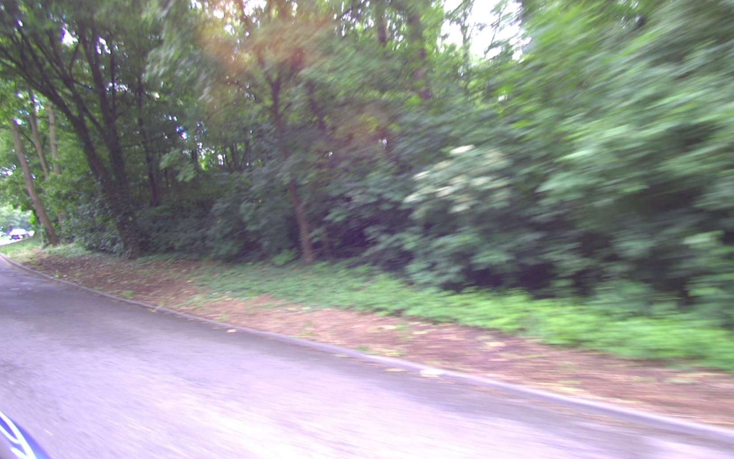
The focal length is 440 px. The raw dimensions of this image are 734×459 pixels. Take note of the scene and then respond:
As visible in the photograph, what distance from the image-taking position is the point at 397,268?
8.46m

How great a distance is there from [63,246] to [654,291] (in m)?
28.7

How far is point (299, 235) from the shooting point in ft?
33.4

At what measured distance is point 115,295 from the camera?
1100 cm

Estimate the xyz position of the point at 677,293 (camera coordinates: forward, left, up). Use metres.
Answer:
(5.11, -3.62, -0.72)

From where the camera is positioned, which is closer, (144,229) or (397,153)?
(397,153)

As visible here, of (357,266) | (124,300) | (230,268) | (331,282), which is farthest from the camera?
(230,268)

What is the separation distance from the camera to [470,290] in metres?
6.84

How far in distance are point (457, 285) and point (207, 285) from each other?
588 centimetres

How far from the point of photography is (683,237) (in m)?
4.55

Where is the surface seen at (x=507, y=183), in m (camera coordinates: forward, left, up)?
(5.80, -1.86, 0.59)

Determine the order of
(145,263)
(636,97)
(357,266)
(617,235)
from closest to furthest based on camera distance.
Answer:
(636,97)
(617,235)
(357,266)
(145,263)

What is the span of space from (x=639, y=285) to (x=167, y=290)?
9522mm

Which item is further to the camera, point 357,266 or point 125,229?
point 125,229

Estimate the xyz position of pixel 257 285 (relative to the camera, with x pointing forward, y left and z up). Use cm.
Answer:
(901, 221, -110)

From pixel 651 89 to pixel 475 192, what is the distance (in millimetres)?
2251

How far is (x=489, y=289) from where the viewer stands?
6.73 metres

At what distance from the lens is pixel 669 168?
4.60 metres

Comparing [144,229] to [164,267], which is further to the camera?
[144,229]

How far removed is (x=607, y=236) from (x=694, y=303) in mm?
1478

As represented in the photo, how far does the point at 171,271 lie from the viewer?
41.4ft

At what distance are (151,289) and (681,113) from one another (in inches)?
427

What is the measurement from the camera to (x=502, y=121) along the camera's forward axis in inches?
274
